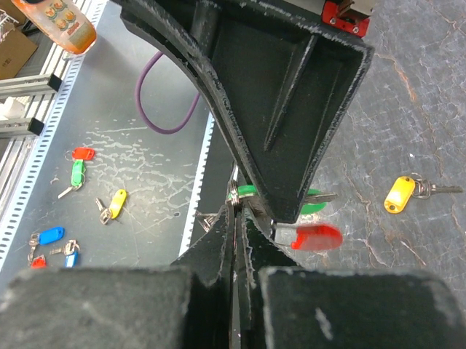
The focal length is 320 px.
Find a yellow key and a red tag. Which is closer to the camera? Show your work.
Yellow key: pixel (400, 193), depth ≈ 37.1 cm
Red tag: pixel (83, 153), depth ≈ 56.6 cm
Compare the depths: 37.1 < 56.6
Answer: yellow key
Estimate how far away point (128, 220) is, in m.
0.485
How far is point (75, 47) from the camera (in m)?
0.659
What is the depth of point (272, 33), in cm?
12.1
